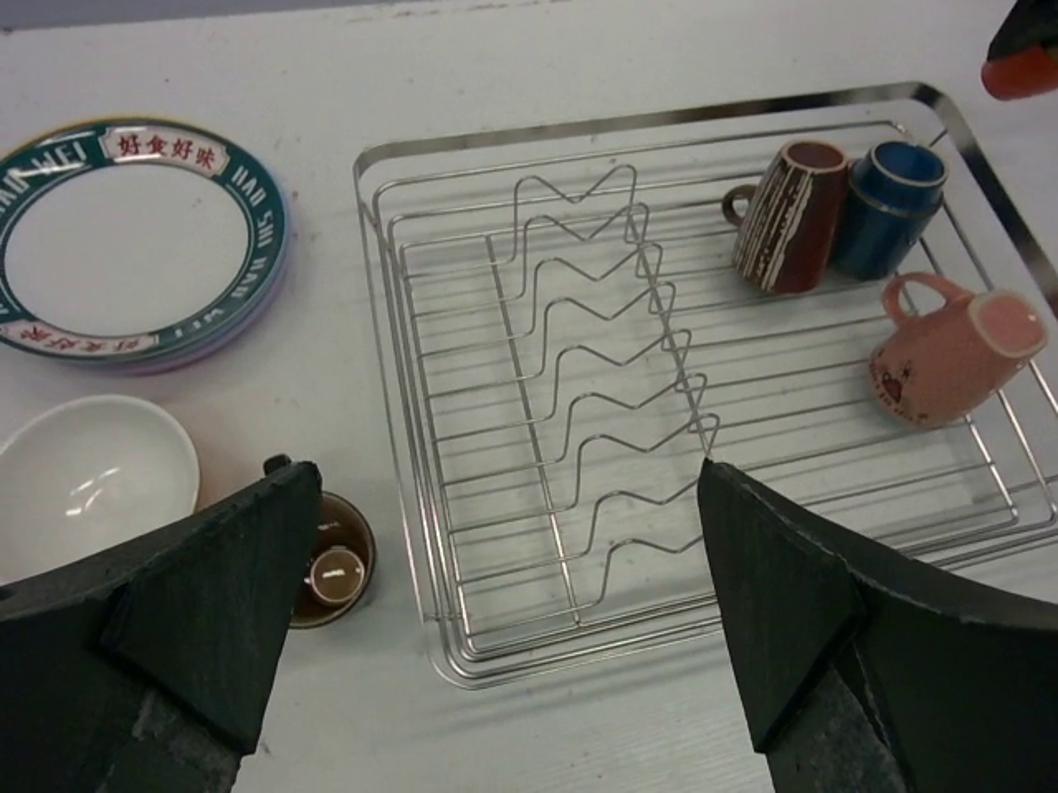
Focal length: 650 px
How much distance separates the camera from the pink mug at <949, 356>?

37.9 cm

Tell me the distance between the camera and the blue mug at <898, 182>.

40.3 cm

How wide is the blue mug at <898, 182>, so I know how far to open the claw?

5.4 cm

If I drew a straight line from the pink mug at <949, 356> to the blue mug at <898, 182>, how long would it be?

11.5 cm

How long is the blue mug at <898, 182> please?

9.0 cm

